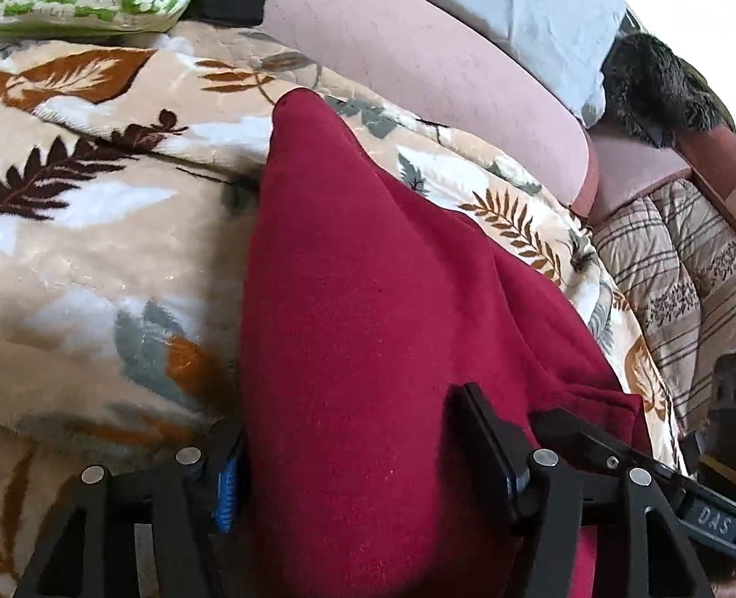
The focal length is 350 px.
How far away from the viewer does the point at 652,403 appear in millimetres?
315

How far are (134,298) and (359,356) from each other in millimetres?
95

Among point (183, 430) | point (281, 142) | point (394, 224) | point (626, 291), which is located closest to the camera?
point (183, 430)

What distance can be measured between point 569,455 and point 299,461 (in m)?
0.114

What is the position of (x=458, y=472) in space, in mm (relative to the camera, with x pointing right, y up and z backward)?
(26, -49, -87)

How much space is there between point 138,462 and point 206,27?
16.81 inches

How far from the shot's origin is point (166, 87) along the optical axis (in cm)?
21.1

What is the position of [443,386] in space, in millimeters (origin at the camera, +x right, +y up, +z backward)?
(24, -27, -105)

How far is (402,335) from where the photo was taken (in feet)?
0.340

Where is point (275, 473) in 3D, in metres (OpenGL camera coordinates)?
(-0.023, -0.043, -0.076)

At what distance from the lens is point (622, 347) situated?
0.388 m

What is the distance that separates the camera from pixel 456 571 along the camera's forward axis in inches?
2.59

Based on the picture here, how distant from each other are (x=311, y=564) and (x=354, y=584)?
0.011 m

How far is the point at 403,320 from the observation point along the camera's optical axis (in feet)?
0.350

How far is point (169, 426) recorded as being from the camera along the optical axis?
90 mm

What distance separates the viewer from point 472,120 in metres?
0.434

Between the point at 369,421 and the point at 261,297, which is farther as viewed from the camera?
the point at 261,297

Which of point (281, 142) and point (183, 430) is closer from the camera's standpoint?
point (183, 430)

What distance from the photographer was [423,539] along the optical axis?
0.229 feet

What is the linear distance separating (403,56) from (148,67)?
308mm

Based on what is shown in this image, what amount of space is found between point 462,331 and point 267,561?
0.332ft

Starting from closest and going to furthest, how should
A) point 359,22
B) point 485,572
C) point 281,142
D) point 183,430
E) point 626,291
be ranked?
point 485,572
point 183,430
point 281,142
point 359,22
point 626,291

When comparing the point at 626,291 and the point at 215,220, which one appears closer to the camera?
the point at 215,220
